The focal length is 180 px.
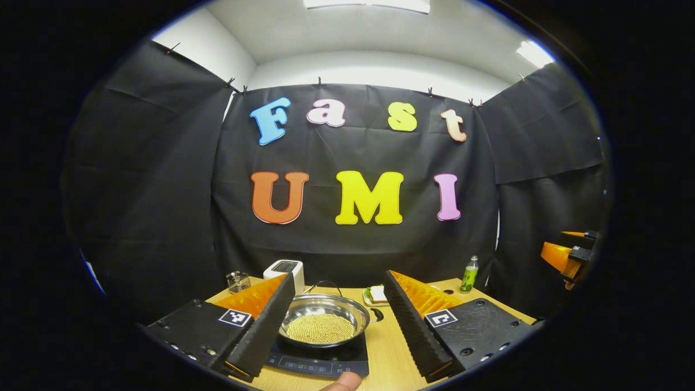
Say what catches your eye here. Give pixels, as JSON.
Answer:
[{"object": "induction cooktop", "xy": [318, 360]}]

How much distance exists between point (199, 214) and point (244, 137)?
1.899 feet

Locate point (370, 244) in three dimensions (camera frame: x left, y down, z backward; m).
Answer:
(-0.123, 0.290, -0.903)

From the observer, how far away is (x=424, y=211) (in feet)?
3.085

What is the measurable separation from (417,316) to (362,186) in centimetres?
87.9

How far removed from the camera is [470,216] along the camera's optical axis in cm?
95.5

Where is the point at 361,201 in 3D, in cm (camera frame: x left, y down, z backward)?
(-7.2, 3.7, -93.1)

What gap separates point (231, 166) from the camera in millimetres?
899

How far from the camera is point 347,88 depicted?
1009 mm

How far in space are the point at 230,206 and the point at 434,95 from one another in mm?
1601

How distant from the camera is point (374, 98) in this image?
1.008 metres

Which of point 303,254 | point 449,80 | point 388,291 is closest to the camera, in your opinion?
point 388,291

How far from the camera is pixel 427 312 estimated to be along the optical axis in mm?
75

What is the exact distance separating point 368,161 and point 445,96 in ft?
3.090

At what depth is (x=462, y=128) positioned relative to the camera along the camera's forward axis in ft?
3.344

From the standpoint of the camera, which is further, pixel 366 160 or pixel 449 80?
pixel 449 80

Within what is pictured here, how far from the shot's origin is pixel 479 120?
1033 millimetres

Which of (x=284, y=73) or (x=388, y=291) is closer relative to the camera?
(x=388, y=291)
